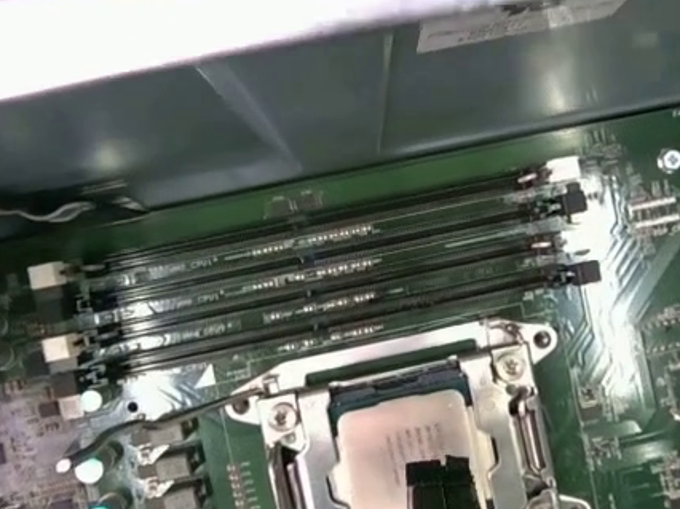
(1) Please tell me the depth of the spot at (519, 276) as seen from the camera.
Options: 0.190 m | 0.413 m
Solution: 0.190 m
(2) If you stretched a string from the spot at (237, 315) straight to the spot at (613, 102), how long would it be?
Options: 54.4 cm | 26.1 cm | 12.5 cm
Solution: 12.5 cm
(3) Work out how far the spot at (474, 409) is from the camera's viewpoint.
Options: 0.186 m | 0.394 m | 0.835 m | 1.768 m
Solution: 0.186 m
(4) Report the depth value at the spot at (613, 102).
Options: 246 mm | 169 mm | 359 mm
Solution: 169 mm
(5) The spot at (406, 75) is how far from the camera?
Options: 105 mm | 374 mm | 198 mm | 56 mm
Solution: 105 mm
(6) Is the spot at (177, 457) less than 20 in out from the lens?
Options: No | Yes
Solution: Yes
